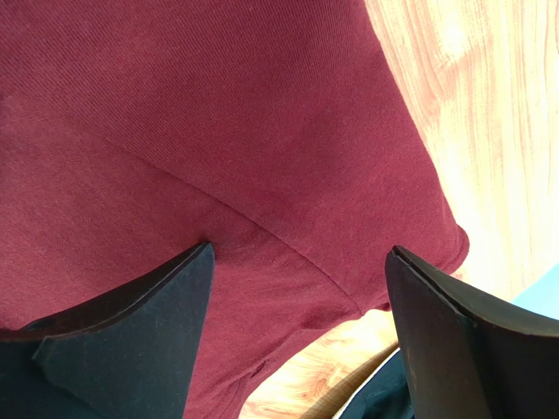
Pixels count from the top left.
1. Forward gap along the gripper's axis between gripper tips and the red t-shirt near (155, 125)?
About 0.014 metres.
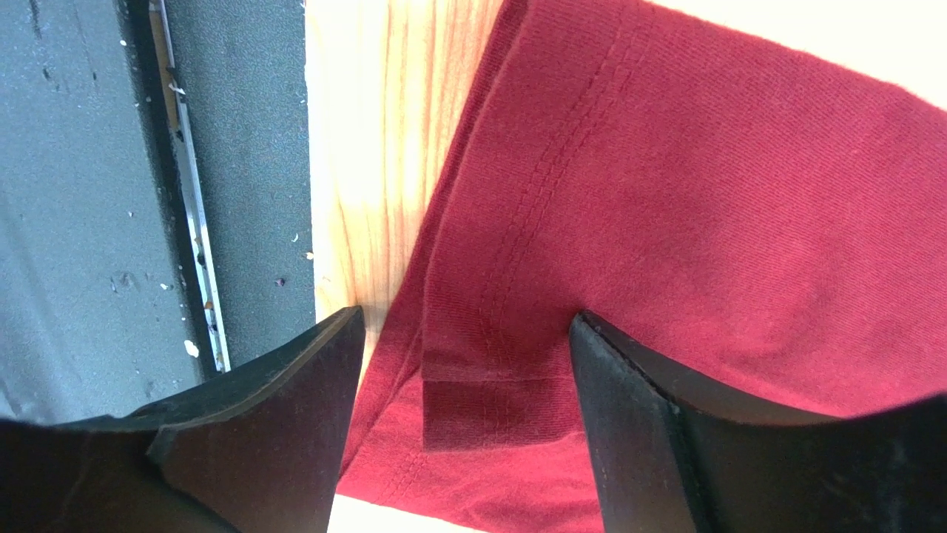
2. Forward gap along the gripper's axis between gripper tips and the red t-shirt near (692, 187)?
About 0.013 metres.
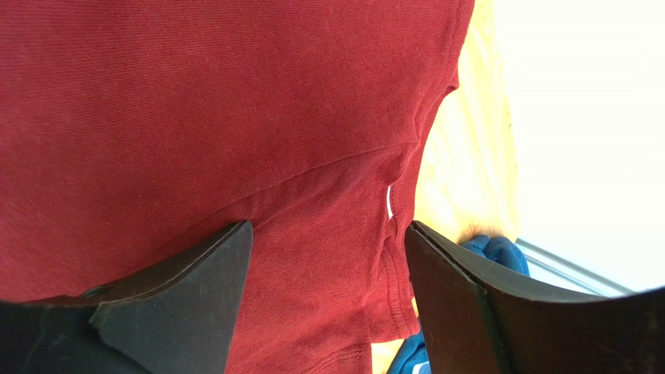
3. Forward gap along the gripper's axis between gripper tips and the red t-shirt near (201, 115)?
About 0.013 metres.
